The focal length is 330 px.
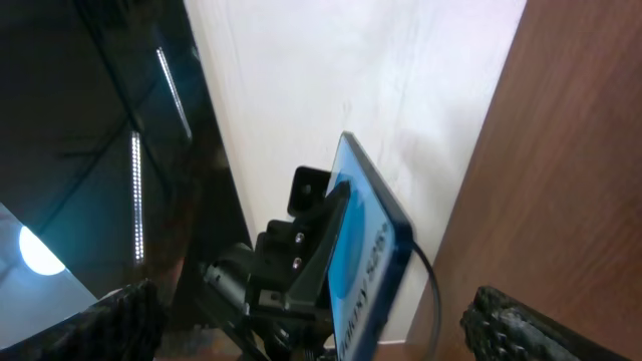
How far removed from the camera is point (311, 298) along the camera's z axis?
0.204 m

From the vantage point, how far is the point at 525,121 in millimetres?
376

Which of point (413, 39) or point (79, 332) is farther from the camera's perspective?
point (413, 39)

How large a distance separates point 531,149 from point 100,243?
3.899ft

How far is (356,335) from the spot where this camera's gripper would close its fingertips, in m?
0.041

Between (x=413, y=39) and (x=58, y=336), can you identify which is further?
(x=413, y=39)

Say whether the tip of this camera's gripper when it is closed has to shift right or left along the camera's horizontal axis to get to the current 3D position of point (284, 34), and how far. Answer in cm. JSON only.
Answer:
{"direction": "left", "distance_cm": 3.9}

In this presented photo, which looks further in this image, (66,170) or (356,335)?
(66,170)

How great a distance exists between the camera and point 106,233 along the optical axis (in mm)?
1017

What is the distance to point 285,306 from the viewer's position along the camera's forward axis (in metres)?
0.217

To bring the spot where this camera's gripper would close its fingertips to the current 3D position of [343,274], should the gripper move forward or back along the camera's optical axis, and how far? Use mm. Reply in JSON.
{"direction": "forward", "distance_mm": 71}

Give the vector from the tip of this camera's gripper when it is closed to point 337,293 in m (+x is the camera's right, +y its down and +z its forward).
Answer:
(0.010, 0.025, 0.076)

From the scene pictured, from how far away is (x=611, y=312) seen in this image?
27.7cm

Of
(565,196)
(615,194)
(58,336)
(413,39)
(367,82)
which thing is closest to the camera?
(58,336)

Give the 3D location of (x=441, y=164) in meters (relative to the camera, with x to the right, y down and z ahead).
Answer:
(0.198, -0.023, 0.521)

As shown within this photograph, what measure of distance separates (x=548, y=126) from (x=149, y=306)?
1.290 ft

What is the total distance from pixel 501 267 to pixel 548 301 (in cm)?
9.0

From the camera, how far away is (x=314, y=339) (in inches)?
10.15

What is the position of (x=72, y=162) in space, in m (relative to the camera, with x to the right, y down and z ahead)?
(-0.645, -0.044, 0.848)

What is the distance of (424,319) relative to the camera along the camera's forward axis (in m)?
0.771

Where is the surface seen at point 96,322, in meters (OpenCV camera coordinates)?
(-0.047, 0.030, 0.068)

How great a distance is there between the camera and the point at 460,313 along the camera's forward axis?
57.6 centimetres

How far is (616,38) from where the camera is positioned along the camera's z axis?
0.857ft

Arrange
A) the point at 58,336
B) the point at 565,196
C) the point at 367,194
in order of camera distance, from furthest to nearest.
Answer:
the point at 565,196 → the point at 367,194 → the point at 58,336

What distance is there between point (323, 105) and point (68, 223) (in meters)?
0.962

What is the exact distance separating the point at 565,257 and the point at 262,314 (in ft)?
1.000

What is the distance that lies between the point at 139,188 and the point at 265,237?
2.654 feet
